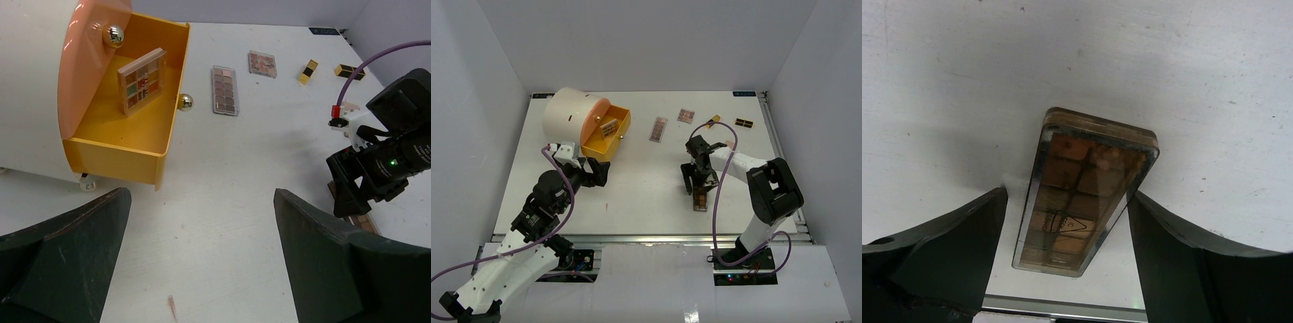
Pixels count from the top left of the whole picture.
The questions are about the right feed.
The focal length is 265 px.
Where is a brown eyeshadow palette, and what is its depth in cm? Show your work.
Pixel: (1084, 192)
Edges: (1029, 186), (1125, 207)
Apparent size = sqrt((1125 - 1029)**2 + (207 - 186)**2) = 98 px
True size ~ 5.2 cm
Distance from the camera = focal length * true size / apparent size = 265 * 5.2 / 98 = 14.1 cm
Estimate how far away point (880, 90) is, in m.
0.11
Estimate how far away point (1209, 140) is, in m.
0.12
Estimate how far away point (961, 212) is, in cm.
10.4
